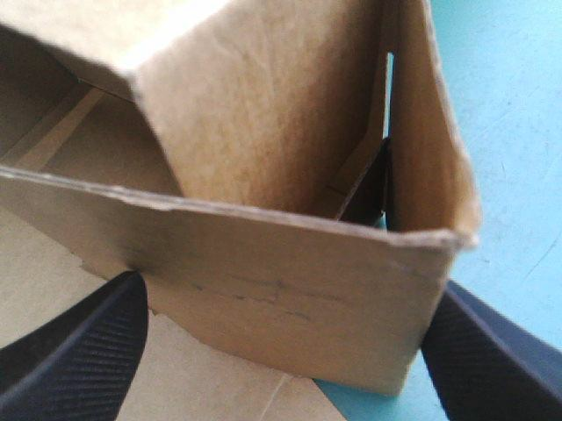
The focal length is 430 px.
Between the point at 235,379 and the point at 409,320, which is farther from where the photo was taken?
the point at 235,379

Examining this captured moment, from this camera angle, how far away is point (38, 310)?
25.6 centimetres

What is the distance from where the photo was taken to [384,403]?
0.208m

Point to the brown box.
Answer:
(264, 115)

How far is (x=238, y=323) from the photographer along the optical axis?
0.501 ft

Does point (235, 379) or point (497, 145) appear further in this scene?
point (497, 145)

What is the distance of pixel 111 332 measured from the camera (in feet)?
0.326

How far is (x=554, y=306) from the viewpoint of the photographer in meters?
0.221

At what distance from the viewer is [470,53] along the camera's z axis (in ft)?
1.053

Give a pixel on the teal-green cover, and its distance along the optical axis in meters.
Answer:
[518,105], 0.291 meters

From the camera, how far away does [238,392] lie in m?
0.218

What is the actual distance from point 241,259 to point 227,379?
15.3 centimetres

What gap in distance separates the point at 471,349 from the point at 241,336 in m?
0.099

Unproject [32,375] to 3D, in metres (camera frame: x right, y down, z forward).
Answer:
(-0.040, 0.030, 0.070)

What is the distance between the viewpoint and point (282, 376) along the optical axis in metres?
0.220

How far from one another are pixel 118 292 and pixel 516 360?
0.278ft

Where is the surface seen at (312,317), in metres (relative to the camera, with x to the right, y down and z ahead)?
(0.009, 0.035, 0.118)

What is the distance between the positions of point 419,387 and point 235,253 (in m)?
0.161

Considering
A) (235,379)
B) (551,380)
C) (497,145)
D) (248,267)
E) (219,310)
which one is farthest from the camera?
(497,145)
